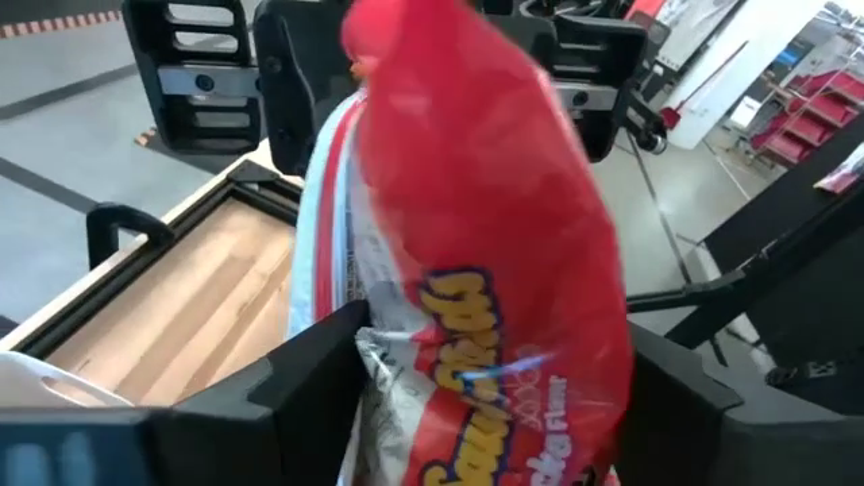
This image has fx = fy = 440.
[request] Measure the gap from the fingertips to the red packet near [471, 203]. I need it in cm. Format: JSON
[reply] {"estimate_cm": 5.3}
